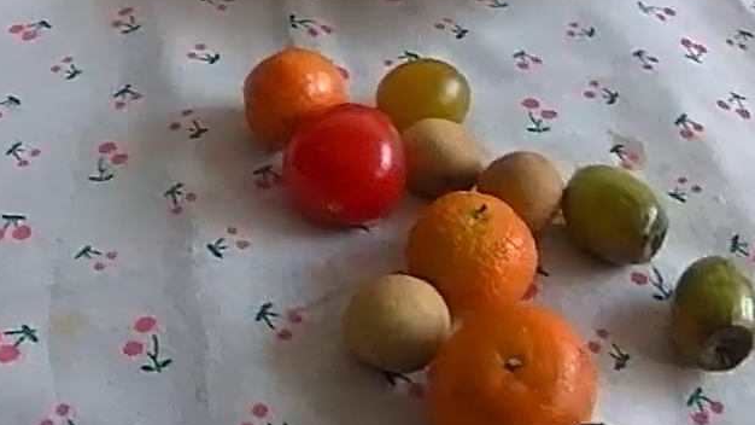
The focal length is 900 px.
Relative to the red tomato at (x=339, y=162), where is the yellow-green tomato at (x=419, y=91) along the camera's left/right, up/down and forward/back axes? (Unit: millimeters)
right: 29 / up: 26 / forward: 30
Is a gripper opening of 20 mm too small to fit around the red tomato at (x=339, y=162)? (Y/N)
Y
